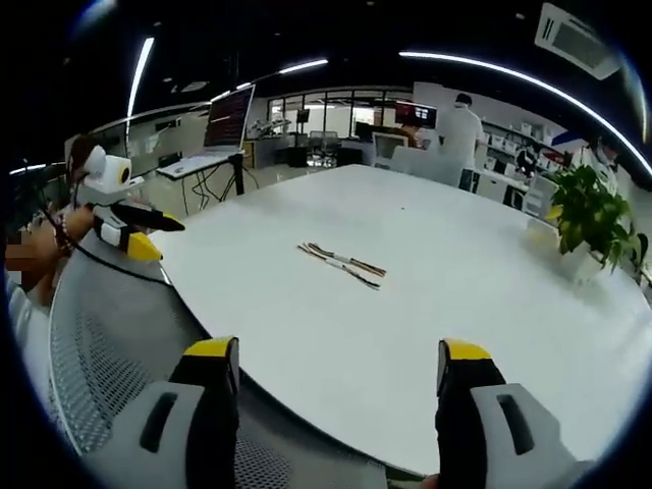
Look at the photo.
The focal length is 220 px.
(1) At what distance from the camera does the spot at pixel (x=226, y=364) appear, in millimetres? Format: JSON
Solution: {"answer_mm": 77}
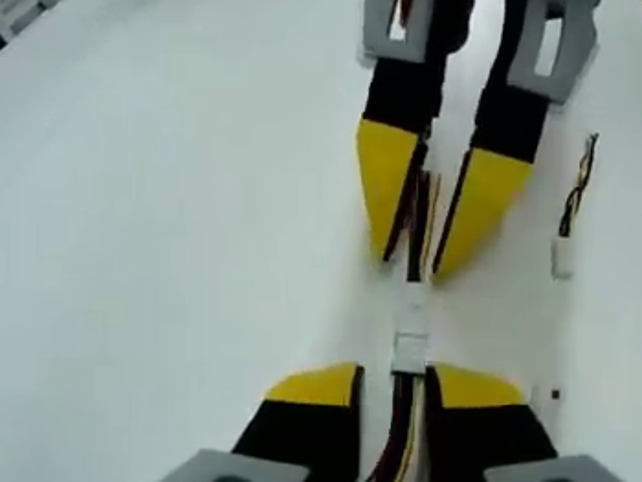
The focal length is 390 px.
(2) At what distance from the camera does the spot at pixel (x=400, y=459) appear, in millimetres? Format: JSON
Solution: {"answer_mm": 113}
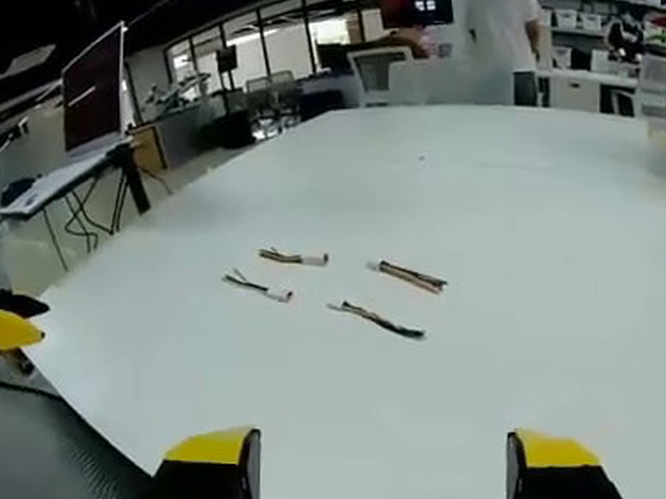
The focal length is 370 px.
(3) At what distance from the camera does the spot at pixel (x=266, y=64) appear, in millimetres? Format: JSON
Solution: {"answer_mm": 5592}
